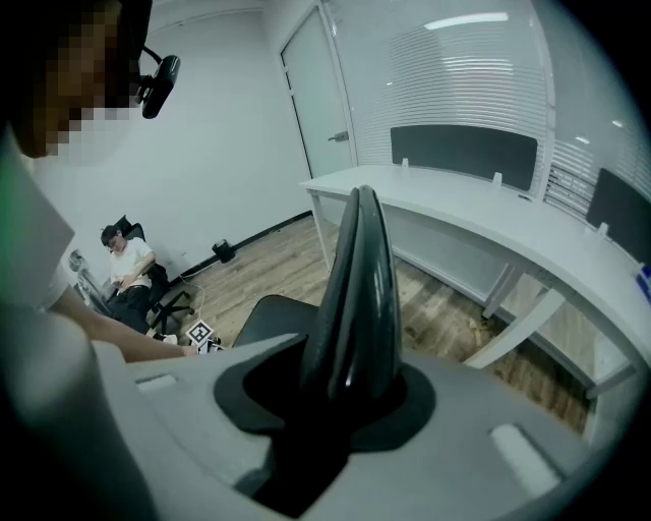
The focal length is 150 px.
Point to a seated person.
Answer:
(127, 271)

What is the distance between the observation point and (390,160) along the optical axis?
913 mm

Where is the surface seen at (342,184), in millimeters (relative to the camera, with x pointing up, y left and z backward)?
(353, -63, -673)

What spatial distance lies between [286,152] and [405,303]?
2.19 meters

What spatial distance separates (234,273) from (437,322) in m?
1.95

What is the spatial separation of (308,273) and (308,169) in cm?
142.4

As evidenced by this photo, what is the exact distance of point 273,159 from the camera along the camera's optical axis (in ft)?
5.62

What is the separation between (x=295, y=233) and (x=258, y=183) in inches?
32.53

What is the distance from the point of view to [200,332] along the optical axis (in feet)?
1.12

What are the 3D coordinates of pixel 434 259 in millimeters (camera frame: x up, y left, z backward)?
(1, -805, -1031)

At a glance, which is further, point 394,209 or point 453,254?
point 453,254

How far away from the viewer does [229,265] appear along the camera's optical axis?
1.76 m

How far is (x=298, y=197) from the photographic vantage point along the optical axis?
2.15 meters

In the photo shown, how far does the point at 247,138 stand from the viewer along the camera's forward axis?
1439 millimetres

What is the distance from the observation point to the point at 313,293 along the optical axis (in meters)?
1.19

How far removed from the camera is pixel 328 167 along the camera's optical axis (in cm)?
154.6

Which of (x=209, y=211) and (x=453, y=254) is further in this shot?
(x=209, y=211)

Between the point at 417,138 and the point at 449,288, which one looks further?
the point at 449,288
